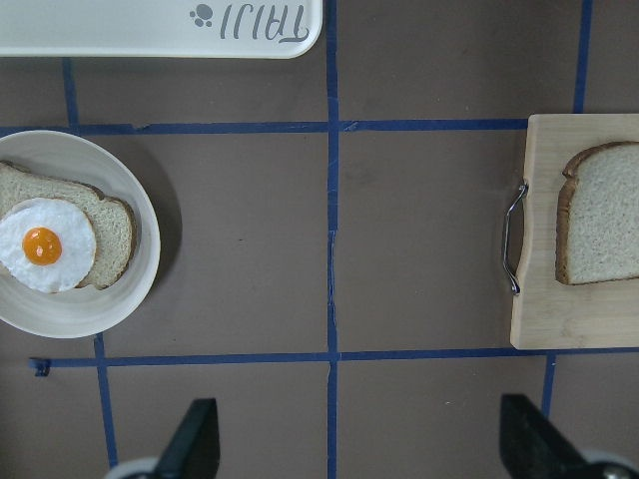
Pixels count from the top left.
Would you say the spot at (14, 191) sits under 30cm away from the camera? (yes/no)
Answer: no
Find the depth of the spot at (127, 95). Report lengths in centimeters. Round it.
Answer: 43cm
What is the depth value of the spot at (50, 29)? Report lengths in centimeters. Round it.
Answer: 42cm
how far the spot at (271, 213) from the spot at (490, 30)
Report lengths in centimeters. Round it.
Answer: 27cm
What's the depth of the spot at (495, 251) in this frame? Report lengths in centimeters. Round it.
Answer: 47cm
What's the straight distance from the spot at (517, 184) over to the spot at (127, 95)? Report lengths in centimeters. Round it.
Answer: 38cm
